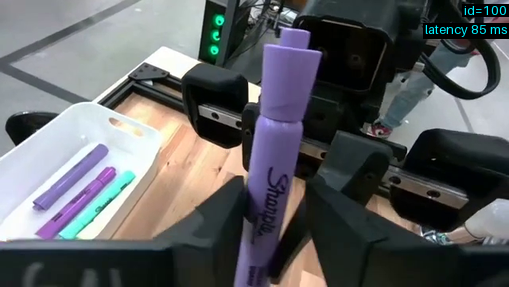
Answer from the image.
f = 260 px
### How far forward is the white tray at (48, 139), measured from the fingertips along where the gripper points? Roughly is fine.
Roughly 9 inches.

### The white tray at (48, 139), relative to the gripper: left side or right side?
Left.

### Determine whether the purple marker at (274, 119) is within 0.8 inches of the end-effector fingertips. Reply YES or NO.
NO.

